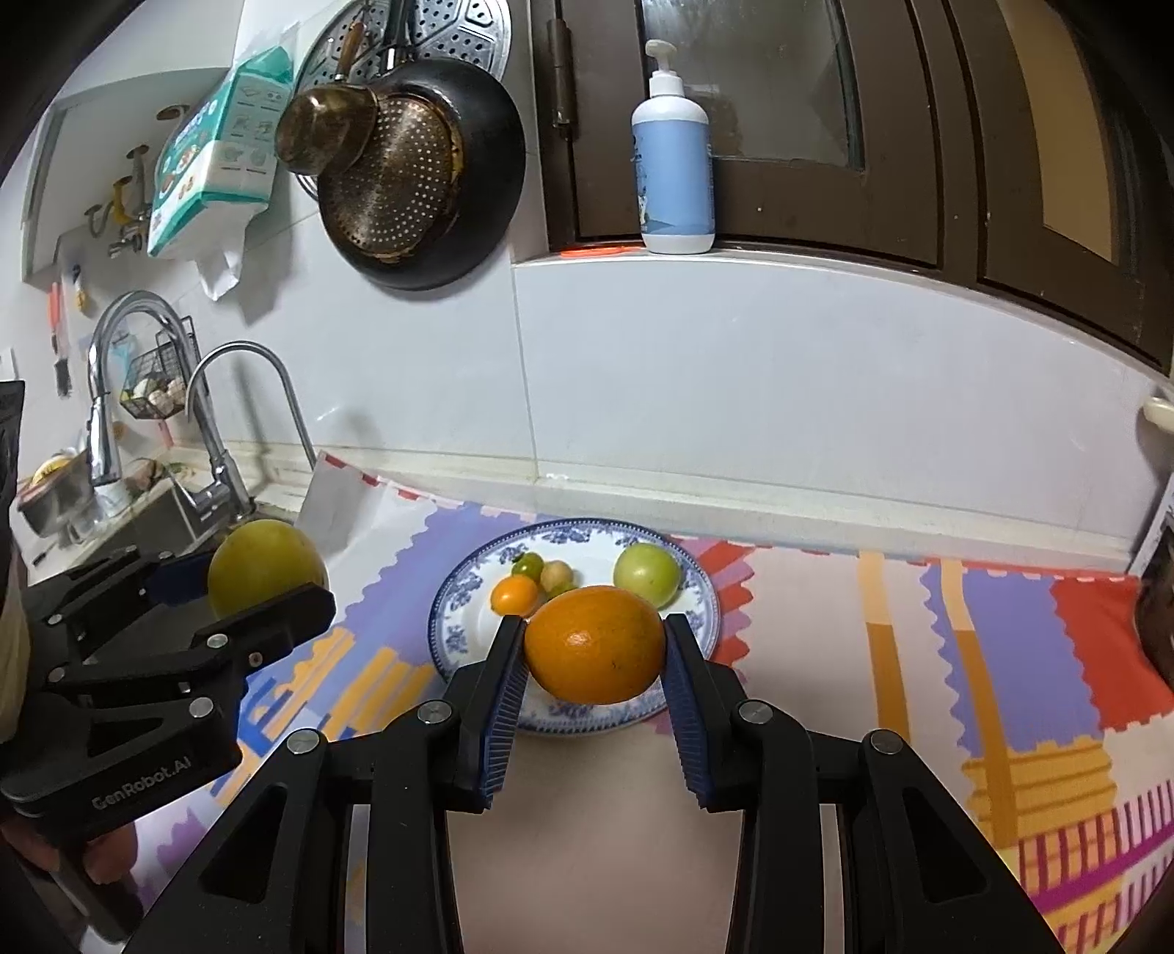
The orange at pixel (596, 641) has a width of 1.3 inches.
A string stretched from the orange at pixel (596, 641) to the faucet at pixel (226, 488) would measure 26.6 inches.
